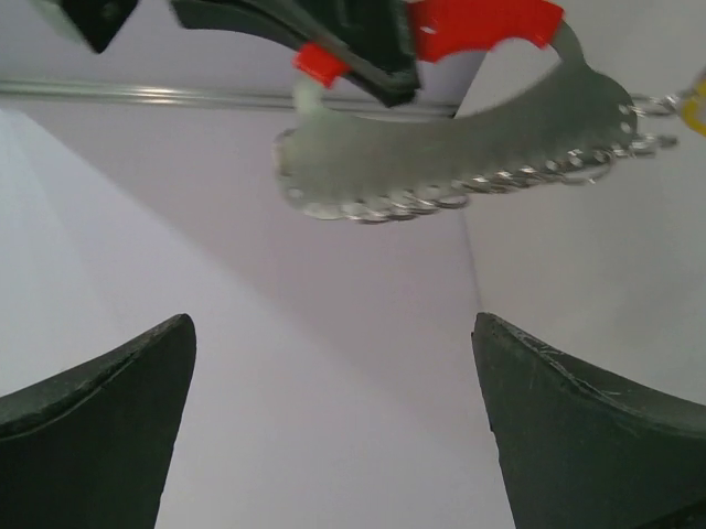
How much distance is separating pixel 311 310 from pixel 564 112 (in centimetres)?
67.7

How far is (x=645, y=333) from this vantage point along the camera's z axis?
500mm

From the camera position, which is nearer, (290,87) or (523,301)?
(523,301)

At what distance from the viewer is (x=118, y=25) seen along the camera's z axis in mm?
225

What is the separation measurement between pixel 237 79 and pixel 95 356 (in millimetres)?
587

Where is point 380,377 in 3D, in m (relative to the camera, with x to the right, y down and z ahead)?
(0.045, 0.190, 0.798)

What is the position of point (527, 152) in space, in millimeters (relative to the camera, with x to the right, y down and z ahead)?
(66, -42, 181)

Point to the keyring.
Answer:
(453, 154)

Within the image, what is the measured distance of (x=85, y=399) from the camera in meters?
0.083

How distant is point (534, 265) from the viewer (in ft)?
2.312

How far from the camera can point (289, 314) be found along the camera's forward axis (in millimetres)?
818

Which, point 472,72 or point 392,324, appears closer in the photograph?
point 392,324

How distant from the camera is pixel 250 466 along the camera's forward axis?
0.706 metres

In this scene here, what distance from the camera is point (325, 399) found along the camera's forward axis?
768 mm

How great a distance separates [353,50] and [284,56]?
31.26 inches

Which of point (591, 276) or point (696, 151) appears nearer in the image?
point (696, 151)

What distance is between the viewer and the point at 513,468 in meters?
0.118

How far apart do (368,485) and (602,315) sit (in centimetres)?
41.8
